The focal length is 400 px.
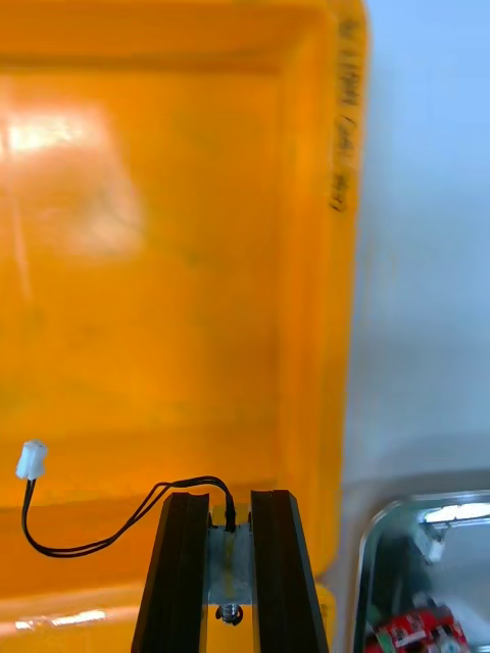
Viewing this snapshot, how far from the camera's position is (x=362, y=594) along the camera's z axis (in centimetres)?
29.9

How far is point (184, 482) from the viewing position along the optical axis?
28.3 centimetres

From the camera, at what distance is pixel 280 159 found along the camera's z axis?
0.231 m

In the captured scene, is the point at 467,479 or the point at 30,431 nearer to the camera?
the point at 30,431

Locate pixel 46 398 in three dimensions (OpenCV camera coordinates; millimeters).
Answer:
(-120, 52, 254)

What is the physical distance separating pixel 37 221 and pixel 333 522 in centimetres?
23.8

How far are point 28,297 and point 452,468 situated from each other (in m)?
0.332

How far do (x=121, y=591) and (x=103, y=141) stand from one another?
0.250 m

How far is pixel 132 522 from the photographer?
0.263 m

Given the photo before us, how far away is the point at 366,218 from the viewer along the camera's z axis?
249 millimetres

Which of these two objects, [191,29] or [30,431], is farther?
[30,431]

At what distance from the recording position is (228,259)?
24.3 cm

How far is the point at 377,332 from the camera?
0.894ft

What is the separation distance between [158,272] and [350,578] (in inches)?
11.79

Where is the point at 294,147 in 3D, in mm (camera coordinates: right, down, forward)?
(32, -92, 218)

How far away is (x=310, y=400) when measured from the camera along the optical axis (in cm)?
21.2
